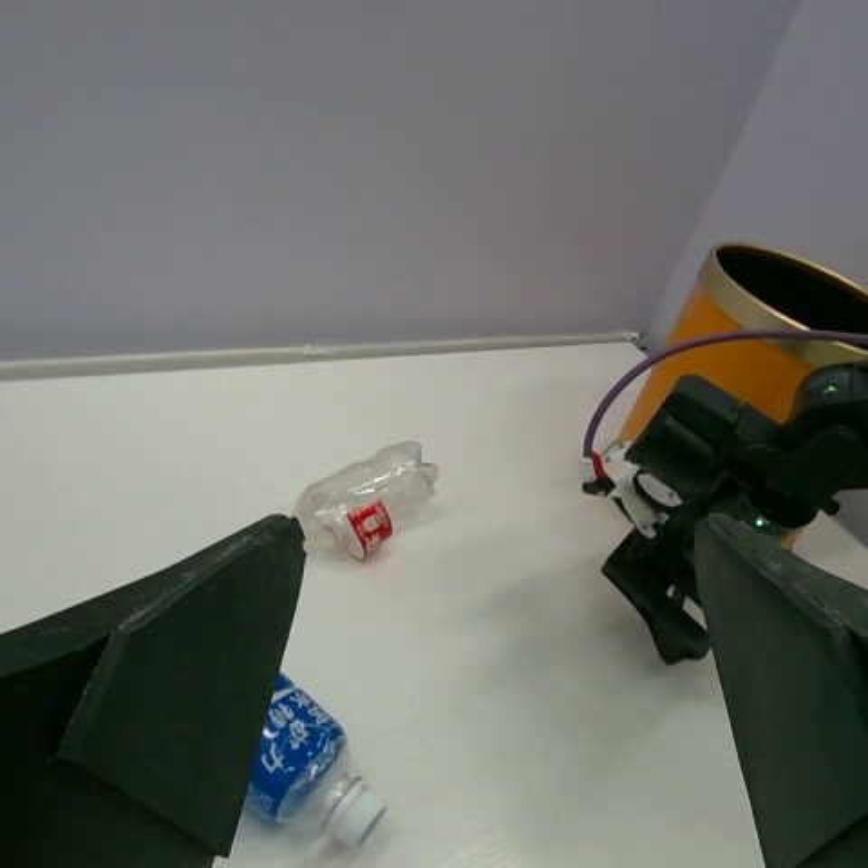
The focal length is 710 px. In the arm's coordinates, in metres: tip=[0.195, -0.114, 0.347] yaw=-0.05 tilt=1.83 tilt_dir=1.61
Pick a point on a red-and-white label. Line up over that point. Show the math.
Red-and-white label: at (369, 519)
Where the gripper would land: below the image
Gap right in the image ≈ -0.031 m
Gap up in the image ≈ 0.310 m
Image right, in the arm's axes = (cos(yaw), sin(yaw)) = (cos(-0.05), sin(-0.05)) = (0.999, -0.050)
Image up, in the arm's axes = (-sin(yaw), cos(yaw)) = (0.050, 0.999)
Move = gap right × image right + gap up × image up = -0.031 × (0.999, -0.050) + 0.310 × (0.050, 0.999) = (-0.015, 0.311) m
Target = tip + move = (0.195, -0.114) + (-0.015, 0.311) = (0.180, 0.197) m
Length of the move = √((-0.015)² + 0.311²) = 0.311 m
Lined up to begin with (within 0.02 m)? 0.311 ≥ 0.02, so no
